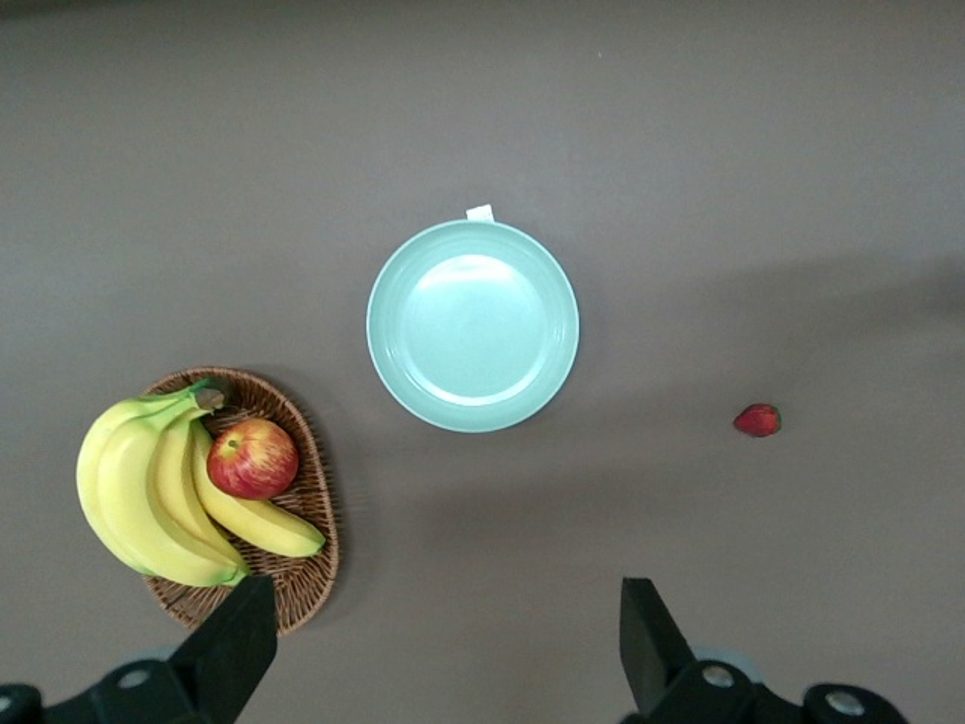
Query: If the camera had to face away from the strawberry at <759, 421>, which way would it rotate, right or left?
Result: left
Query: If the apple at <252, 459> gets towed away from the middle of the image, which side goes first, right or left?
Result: left
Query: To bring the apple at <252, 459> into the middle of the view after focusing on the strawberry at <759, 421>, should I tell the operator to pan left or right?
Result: left
